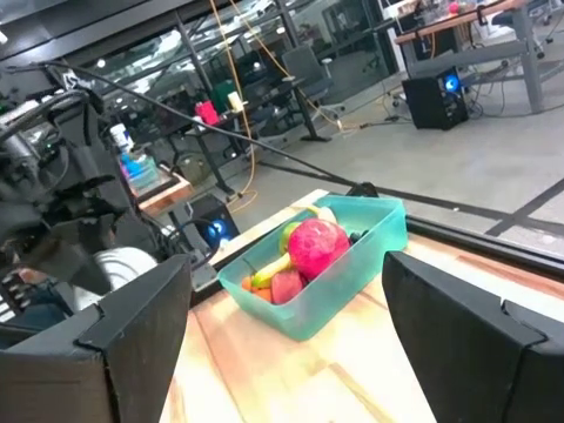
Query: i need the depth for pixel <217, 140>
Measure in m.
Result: 4.79 metres
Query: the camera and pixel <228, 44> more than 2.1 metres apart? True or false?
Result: true
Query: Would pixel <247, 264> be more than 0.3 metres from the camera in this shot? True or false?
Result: true
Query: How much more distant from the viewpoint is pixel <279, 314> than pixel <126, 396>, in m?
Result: 0.40 metres
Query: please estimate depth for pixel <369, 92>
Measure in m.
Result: 5.20 metres
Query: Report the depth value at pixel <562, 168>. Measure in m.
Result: 2.17 metres
